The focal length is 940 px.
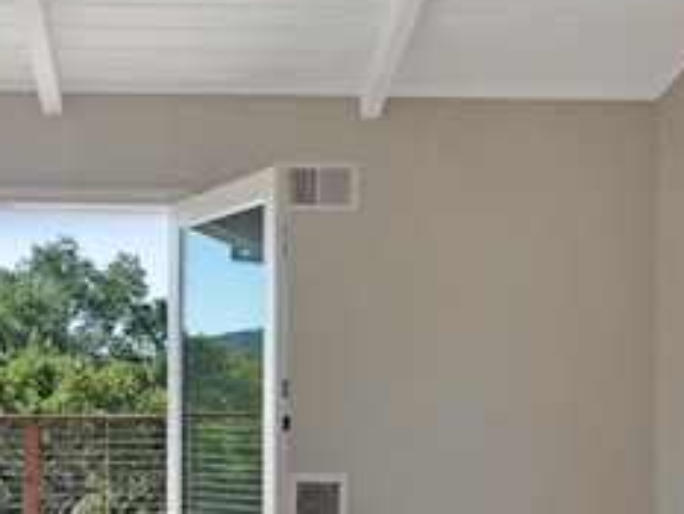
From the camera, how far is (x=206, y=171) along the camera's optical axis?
4.32 metres

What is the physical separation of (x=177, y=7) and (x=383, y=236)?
1345 mm

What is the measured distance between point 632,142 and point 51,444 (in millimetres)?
3588

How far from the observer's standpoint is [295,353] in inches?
166

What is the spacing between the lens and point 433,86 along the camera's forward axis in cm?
446

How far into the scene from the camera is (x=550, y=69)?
14.6 ft

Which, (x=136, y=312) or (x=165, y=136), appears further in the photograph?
(x=136, y=312)

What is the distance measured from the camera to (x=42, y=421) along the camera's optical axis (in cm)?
547

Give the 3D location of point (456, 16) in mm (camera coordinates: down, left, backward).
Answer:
(-941, -430, -4074)

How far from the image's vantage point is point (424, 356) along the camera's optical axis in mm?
4350

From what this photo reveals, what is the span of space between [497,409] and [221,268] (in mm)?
1437

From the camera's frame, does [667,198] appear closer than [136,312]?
Yes

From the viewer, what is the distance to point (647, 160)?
4.71m

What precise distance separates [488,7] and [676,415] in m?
1.96

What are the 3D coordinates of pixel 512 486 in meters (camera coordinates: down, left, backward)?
(1.06, -0.77, -4.36)

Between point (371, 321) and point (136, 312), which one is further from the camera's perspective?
point (136, 312)

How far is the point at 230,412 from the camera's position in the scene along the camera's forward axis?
12.6 ft

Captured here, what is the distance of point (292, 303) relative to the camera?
4.26m

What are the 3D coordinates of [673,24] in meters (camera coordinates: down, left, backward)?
(-0.92, -1.33, -4.29)

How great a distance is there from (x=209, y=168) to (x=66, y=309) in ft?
15.0

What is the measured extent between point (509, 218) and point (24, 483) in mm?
3220
